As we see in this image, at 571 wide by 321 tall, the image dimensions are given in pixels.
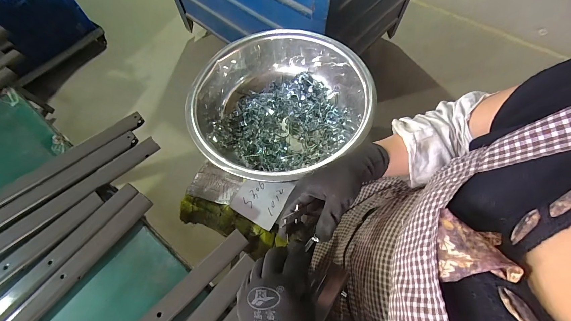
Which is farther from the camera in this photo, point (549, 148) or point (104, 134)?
point (104, 134)

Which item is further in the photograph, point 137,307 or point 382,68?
point 382,68

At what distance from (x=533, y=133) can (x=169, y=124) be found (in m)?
1.408

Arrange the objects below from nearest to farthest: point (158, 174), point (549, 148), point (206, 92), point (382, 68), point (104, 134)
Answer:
1. point (549, 148)
2. point (104, 134)
3. point (206, 92)
4. point (158, 174)
5. point (382, 68)

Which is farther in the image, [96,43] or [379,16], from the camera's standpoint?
[96,43]

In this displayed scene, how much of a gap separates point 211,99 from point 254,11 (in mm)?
661

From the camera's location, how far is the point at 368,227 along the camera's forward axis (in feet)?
1.331

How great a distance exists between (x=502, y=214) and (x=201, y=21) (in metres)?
1.592

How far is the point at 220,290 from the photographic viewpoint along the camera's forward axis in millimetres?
339

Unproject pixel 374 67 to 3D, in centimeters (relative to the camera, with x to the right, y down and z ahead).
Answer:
(52.7, -55.1, 150.5)

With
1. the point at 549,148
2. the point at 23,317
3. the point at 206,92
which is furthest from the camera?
the point at 206,92

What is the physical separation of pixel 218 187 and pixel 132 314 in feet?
0.883

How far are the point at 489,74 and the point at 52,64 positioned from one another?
8.674ft

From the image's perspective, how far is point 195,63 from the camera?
1.787 metres

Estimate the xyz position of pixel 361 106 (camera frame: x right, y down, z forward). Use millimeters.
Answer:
(186, -133, 620)

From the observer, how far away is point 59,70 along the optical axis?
1.426 metres

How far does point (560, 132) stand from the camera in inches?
7.41

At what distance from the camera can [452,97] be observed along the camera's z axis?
1647 mm

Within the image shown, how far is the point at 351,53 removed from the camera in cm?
56.8

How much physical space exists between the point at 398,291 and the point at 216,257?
0.235 meters

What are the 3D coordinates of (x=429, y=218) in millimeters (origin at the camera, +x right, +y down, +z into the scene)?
(131, 52, 230)

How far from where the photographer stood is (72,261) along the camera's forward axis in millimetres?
353

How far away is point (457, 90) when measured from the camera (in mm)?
1650
